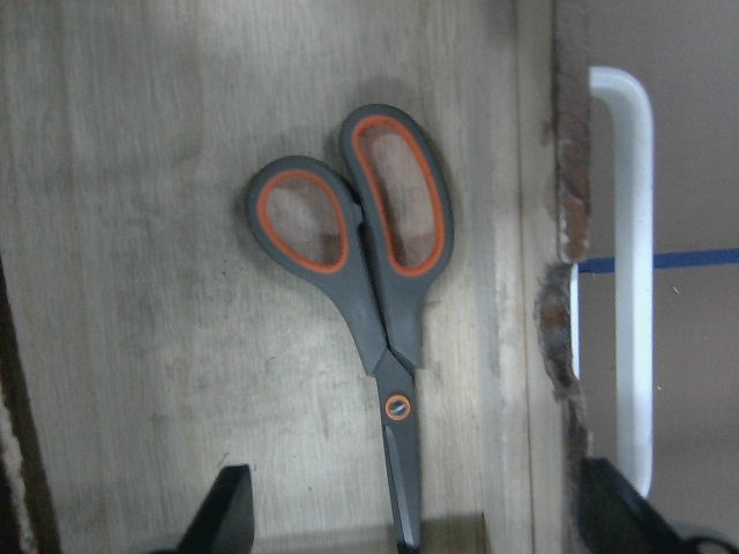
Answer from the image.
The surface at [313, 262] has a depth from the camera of 0.209 metres.
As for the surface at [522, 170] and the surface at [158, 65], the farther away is the surface at [158, 65].
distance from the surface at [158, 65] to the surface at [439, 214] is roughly 0.121 metres
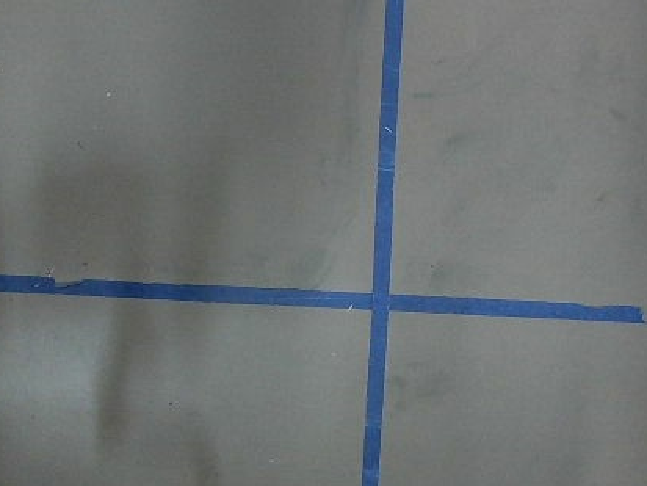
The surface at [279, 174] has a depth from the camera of 0.418 metres.
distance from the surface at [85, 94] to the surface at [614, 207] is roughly 0.308 metres
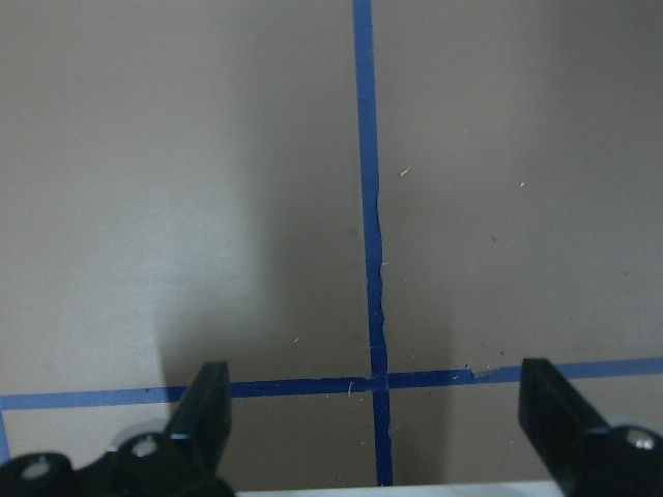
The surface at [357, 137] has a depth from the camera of 0.267 metres.
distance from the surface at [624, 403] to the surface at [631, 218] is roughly 0.111 metres
